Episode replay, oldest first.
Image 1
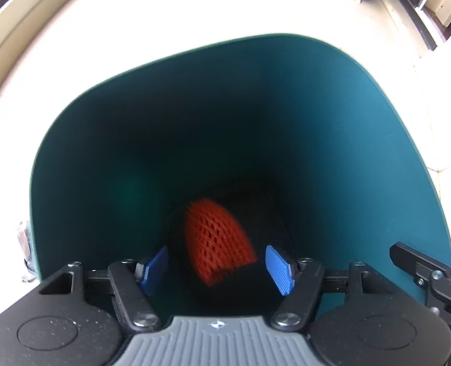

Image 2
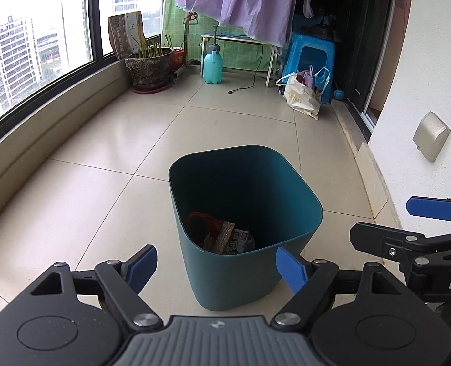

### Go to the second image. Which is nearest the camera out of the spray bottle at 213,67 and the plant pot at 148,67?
plant pot

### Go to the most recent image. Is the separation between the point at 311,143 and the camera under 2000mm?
Yes.

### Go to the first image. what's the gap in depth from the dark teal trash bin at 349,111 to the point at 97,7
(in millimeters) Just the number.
432

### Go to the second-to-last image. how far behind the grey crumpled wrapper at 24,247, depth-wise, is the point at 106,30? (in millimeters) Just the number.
221

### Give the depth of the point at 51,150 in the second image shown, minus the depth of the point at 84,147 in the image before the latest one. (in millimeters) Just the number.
714

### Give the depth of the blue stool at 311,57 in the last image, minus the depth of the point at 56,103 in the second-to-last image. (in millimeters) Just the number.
850

